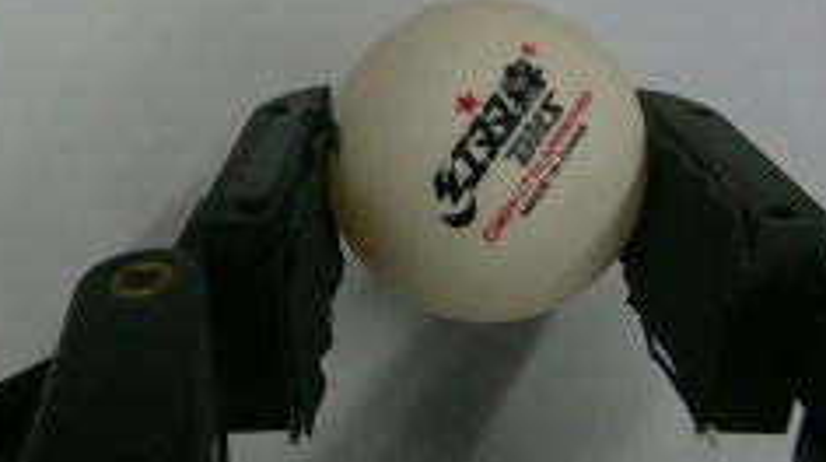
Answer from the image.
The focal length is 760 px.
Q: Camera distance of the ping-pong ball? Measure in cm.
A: 6.9 centimetres
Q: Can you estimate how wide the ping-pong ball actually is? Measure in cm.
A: 3.2 centimetres
